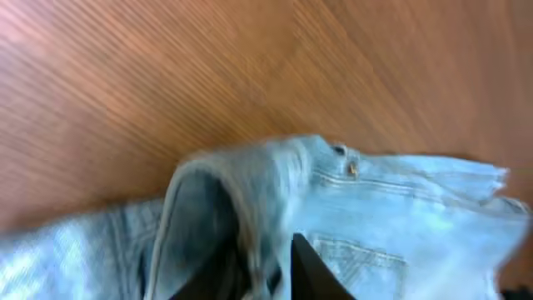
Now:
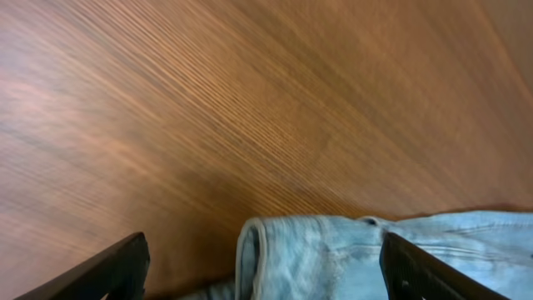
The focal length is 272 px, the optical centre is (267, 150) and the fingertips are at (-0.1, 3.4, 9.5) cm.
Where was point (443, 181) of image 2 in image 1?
[416, 121]
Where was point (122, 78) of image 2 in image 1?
out of view
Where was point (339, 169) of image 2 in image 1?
[306, 87]
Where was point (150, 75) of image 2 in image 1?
out of view
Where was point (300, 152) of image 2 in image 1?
[258, 55]
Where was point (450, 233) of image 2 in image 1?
[415, 175]
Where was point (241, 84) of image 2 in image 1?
out of view
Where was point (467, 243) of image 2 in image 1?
[429, 186]
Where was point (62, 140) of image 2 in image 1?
out of view
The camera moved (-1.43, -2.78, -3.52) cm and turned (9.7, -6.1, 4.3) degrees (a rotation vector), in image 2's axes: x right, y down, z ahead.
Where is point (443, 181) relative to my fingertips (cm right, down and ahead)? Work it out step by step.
Match in image 1: (416, 121)
Lens distortion: small
Without the rotation = (416, 121) rotated by (-9.7, 6.1, -4.3) degrees = (454, 154)
Parallax in y = 154 − 181 = -27 px
Pixels from centre = 154 − 150 = 4 px
Depth = (focal length × move down − pixels from centre × move ahead) / parallax = (272 × (-2.78) − 4 × (-3.52)) / (-27) = (-756.16 − (-14.08)) / (-27) = -742.08 / (-27) = 27.5 cm
Right of the camera ≈ 18.1 cm
Down from the camera ≈ 3.1 cm
Offset = (right, down, depth) − fingertips = (18.1, 3.1, 27.5) − (-0.1, 3.4, 9.5) = (18.2, -0.3, 18.0) cm
Between the fingers? no
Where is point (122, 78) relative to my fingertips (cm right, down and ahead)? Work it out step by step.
Match in image 1: out of view, so can't triangulate
Depth ≈ 13.9 cm
Right of the camera = (x − centre x) × depth / focal length = (122 − 267) × 13.9 / 272 = -7.4 cm
Down from the camera = (y − centre y) × depth / focal length = (78 − 150) × 13.9 / 272 = -3.7 cm
Offset = (right, down, depth) − fingertips = (-7.4, -3.7, 13.9) − (-0.1, 3.4, 9.5) = (-7.3, -7.1, 4.4) cm
Between the fingers? no
